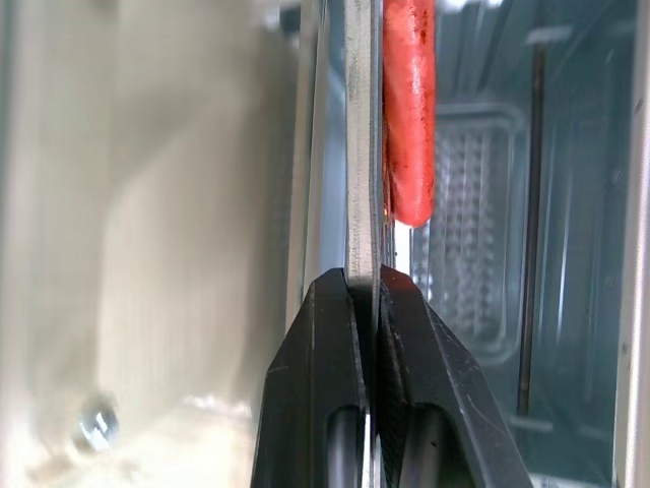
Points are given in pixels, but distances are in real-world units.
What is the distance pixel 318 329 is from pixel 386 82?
6.5cm

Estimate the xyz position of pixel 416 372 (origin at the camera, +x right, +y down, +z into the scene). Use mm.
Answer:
(15, 19, 60)

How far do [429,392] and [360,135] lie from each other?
4.6 cm

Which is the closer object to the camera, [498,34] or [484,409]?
[484,409]

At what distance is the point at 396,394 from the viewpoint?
2.39 inches

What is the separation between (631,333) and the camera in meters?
0.180

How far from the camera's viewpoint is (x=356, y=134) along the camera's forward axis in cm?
7.6

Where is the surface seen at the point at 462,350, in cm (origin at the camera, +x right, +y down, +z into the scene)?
(2.4, 1.8, 6.7)

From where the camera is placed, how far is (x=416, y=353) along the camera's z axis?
2.48 inches

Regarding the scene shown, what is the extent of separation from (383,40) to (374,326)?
66mm

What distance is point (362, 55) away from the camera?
0.251 feet

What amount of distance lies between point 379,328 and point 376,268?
0.036 feet

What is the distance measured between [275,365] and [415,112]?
71 mm

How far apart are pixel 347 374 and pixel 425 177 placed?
0.225 ft

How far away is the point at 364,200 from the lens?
75mm

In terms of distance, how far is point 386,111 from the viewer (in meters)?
0.101

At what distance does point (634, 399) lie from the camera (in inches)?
6.94

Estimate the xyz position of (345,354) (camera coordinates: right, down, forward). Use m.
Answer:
(0.004, 0.017, 0.062)

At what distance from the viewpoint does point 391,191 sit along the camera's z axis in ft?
0.377
